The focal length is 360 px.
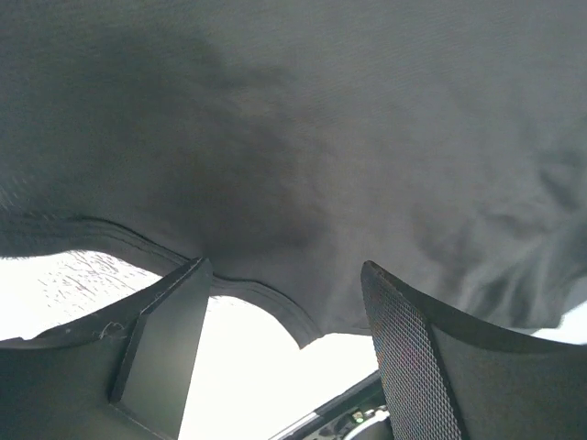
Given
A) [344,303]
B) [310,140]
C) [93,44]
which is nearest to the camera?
[93,44]

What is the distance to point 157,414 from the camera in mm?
93

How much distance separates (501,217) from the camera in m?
0.222

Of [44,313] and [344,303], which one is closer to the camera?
[44,313]

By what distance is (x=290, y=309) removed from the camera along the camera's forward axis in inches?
8.17

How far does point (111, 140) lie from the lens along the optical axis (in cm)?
11.9

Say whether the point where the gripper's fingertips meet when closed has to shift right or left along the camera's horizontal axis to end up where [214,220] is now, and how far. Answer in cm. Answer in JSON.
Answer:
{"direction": "left", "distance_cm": 2.9}

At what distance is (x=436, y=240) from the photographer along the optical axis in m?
0.214

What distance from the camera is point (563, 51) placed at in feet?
0.521

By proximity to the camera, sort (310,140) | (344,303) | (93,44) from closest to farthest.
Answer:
(93,44) < (310,140) < (344,303)

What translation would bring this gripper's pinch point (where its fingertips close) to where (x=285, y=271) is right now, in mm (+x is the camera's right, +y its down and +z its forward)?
(1, 7, 38)

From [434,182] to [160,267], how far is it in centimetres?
13.9

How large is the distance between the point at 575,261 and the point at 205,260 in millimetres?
314

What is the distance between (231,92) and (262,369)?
0.185m

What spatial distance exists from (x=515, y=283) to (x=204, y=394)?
0.242 meters

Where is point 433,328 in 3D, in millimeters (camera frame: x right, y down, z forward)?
(32, 23, 78)

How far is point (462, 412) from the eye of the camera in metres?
0.065

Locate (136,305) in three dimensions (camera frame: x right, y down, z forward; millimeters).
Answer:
(-39, 21, 93)

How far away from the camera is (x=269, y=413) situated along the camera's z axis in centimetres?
28.5

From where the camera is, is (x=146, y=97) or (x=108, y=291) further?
(x=108, y=291)

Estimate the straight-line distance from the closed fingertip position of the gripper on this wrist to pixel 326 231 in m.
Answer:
0.039

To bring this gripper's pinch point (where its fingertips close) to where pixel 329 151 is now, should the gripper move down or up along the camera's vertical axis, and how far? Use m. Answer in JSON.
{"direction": "up", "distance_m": 0.048}

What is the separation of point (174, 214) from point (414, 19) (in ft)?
0.379

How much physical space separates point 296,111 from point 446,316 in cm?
8.8

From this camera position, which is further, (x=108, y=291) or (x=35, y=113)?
(x=108, y=291)

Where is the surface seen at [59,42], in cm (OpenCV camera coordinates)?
(-6.3, -5.0, 9.9)

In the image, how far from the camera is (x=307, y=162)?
15.0cm
